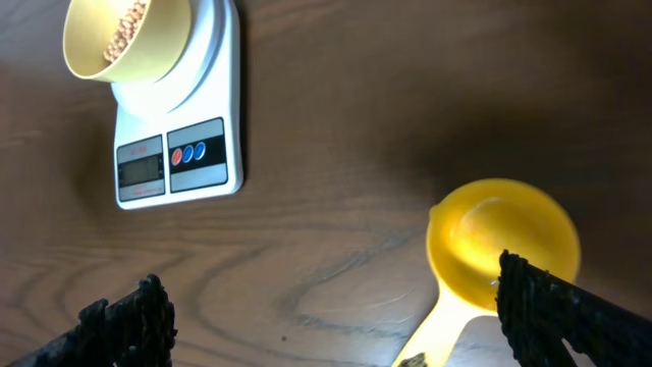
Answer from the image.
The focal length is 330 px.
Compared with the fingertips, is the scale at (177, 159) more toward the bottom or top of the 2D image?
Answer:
The scale at (177, 159) is nearer the top of the 2D image than the fingertips.
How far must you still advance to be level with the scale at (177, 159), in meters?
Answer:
Close to 0.199 m.
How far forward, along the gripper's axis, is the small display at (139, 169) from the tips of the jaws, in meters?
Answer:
About 0.216 m.
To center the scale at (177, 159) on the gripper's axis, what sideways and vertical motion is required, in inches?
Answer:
To center the scale at (177, 159) on the tool axis, the gripper moves 5.1 in left and 1.2 in down.
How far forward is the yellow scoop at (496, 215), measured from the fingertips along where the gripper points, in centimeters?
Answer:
8.2 cm along the approach axis.
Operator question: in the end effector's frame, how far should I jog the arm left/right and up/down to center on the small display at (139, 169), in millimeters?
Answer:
The gripper should go 176 mm left and 48 mm down.
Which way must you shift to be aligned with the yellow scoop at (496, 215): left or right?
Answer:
right
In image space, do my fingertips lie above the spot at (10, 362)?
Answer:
Yes.
